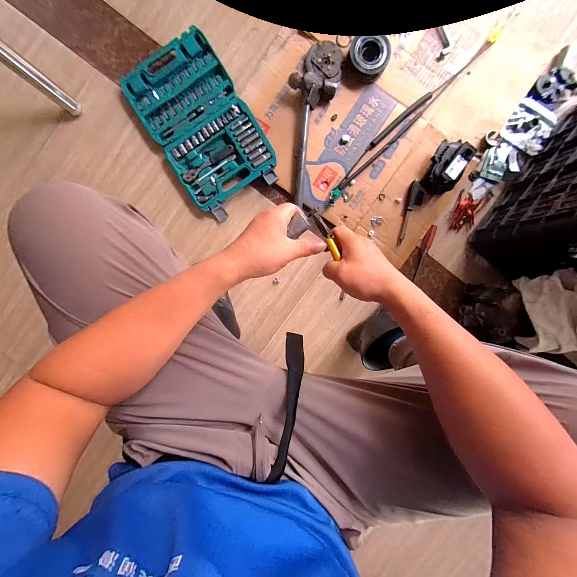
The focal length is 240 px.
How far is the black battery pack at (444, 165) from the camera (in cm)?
61.3
